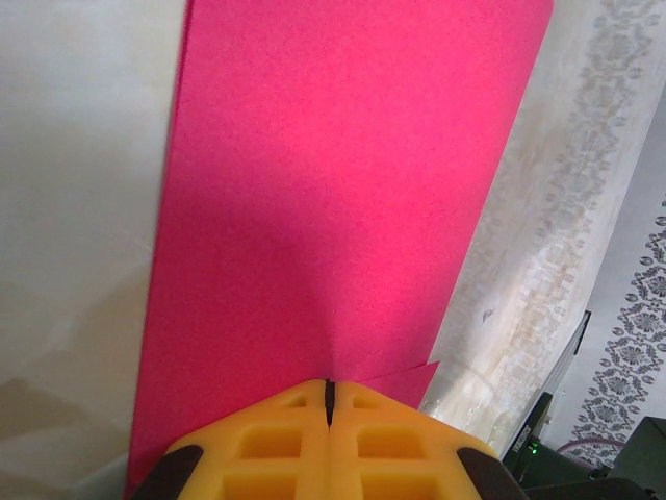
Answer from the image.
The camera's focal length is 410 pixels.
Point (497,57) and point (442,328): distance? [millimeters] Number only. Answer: 88
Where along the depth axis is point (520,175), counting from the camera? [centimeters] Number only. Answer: 15.9
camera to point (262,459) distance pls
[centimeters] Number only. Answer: 6.1
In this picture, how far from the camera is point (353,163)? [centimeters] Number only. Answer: 7.8
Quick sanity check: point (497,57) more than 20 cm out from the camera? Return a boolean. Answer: false
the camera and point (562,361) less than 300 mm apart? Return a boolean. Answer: false
